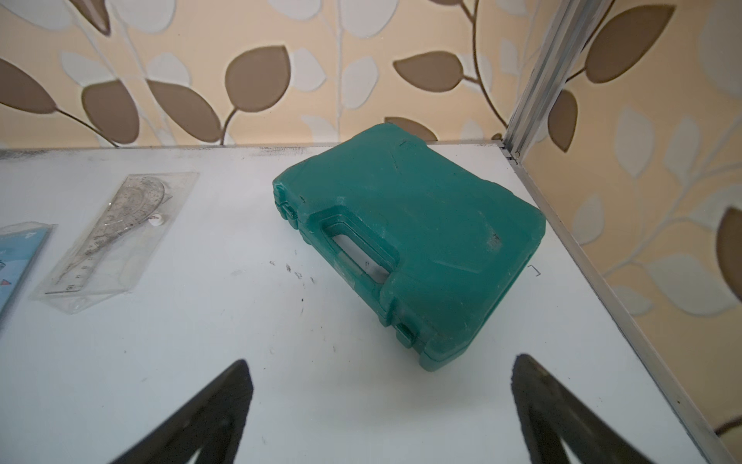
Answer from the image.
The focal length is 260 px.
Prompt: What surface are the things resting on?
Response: A white tabletop

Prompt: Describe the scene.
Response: A closed green plastic case with a built-in handle sits on a scuffed white surface. To the left are a clear plastic packet with a ruler-like item inside and part of a blue item at the edge. Behind them are cream panels with a brown and white leaf pattern, and dark gripper fingers show at the bottom.

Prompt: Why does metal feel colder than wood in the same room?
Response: Metal conducts heat away from your skin faster than wood does.

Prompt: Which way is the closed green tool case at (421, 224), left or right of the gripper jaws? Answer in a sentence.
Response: Horizontally, the closed green tool case at (421, 224) is offset from the gripper to the right.

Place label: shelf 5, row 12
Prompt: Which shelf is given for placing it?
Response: Shelf 5

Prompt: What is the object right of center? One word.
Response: Case

